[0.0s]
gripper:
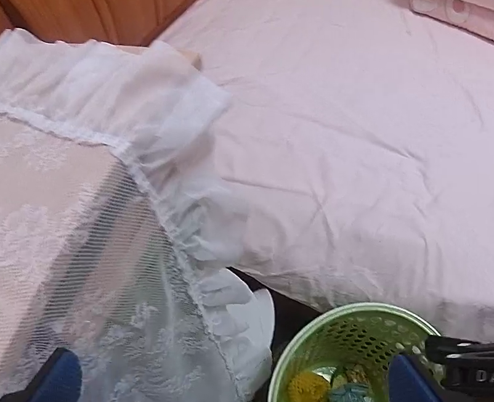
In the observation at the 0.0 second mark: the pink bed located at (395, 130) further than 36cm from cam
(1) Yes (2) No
1
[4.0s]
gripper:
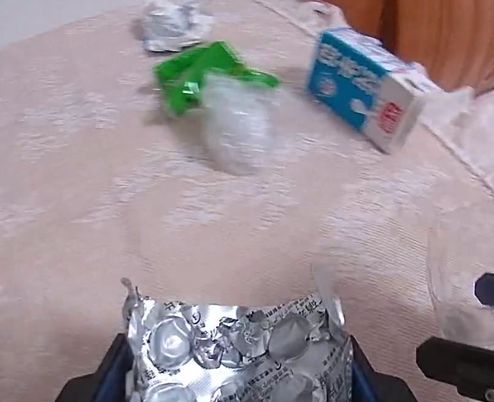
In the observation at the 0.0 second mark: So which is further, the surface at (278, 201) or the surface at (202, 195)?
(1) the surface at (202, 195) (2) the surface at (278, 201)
2
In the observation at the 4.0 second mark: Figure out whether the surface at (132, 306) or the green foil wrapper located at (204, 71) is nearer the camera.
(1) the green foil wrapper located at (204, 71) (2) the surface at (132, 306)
2
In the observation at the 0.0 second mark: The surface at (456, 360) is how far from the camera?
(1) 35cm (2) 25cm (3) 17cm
3
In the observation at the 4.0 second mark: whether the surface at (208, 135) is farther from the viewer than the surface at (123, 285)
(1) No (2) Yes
2
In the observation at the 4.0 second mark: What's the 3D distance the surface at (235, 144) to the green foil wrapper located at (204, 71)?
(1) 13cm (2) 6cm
2
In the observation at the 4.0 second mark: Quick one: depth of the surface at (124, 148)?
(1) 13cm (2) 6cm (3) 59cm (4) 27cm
4
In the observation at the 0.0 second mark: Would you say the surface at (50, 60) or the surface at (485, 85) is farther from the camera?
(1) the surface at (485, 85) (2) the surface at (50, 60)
1
